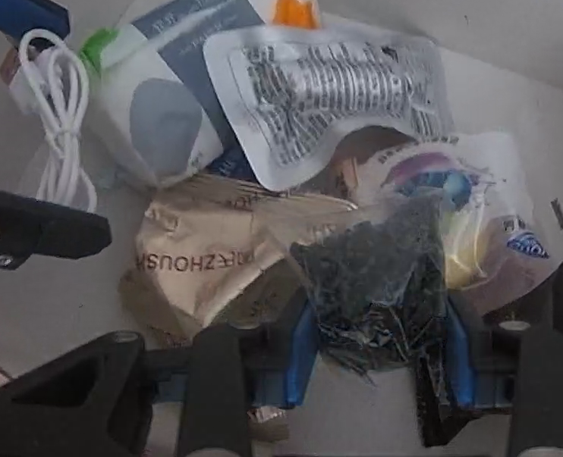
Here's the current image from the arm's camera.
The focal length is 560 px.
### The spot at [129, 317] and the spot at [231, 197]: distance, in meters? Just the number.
0.069

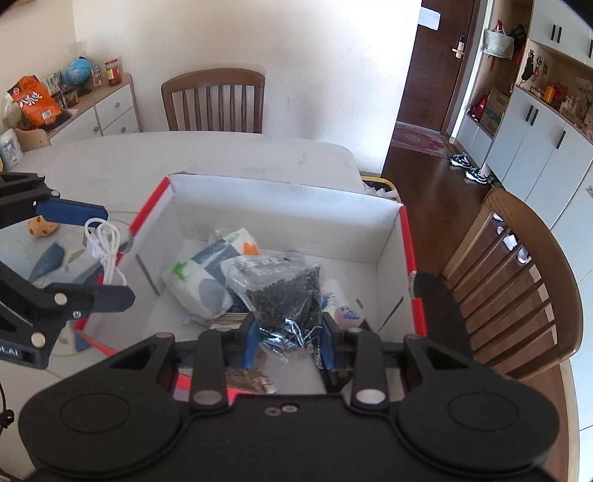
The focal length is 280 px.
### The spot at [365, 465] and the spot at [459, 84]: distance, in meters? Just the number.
3.183

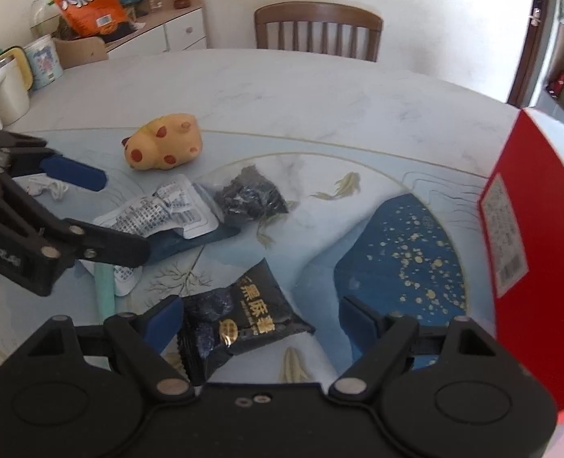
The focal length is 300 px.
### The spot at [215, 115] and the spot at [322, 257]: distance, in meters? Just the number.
0.226

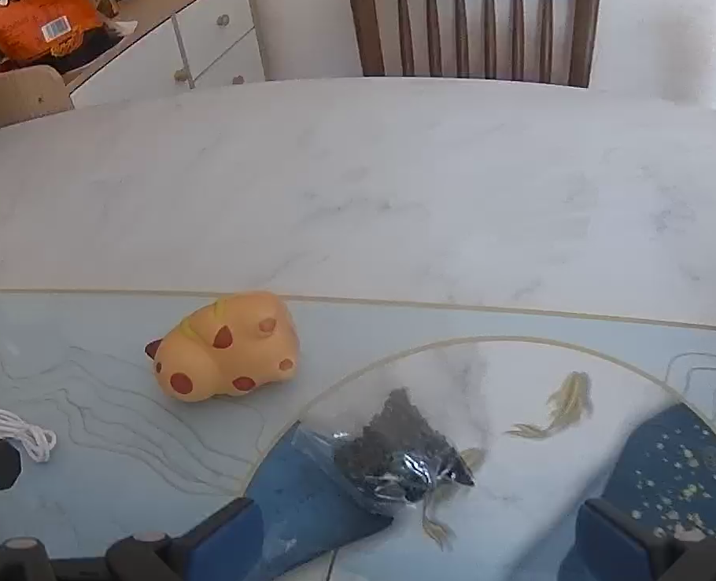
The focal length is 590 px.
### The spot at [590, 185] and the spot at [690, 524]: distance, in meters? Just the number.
0.253

